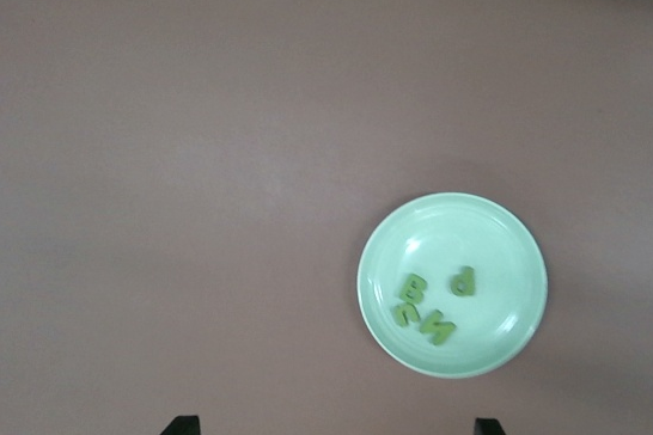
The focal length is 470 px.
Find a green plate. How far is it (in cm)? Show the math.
Pixel: (443, 233)
Edges: (358, 285), (547, 285)
Apparent size = 547 − 358 = 189 px
Real size ≈ 20.0 cm
Depth = focal length × real size ÷ apparent size = 470 × 20.0 ÷ 189 = 49.7 cm
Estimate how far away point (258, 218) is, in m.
0.544
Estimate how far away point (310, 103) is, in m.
0.523
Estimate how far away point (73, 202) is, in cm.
57.5
